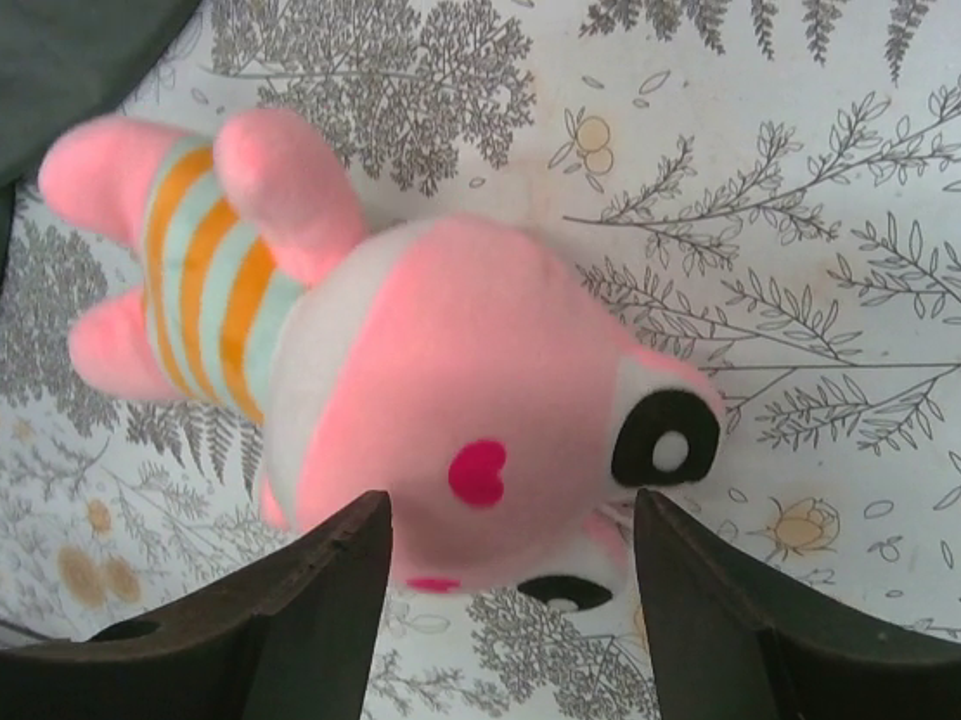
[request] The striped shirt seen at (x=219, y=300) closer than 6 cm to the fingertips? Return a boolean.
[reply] false
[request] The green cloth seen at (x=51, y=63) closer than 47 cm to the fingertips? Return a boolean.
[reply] true
